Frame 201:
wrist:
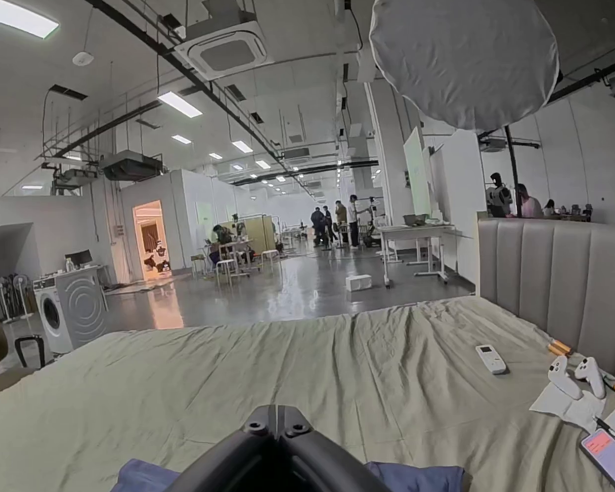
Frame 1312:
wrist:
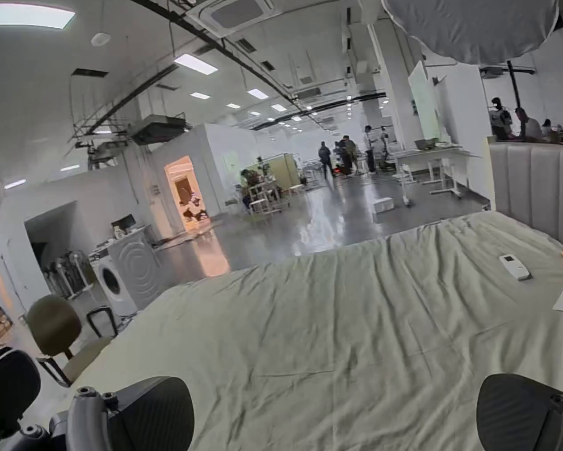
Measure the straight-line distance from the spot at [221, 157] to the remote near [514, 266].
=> 7.79m
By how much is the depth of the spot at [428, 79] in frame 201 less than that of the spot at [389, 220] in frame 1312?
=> 1.84m
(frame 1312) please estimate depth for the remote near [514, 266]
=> 0.53m
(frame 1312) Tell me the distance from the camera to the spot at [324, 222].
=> 3.91m
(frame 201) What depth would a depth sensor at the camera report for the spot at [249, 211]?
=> 8.21m
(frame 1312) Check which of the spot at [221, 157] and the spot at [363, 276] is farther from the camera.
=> the spot at [221, 157]
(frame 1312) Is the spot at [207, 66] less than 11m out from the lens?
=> yep
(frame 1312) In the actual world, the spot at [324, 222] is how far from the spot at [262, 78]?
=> 5.20m
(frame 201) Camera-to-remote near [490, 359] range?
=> 0.61m
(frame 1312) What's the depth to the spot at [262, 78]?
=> 6.68m
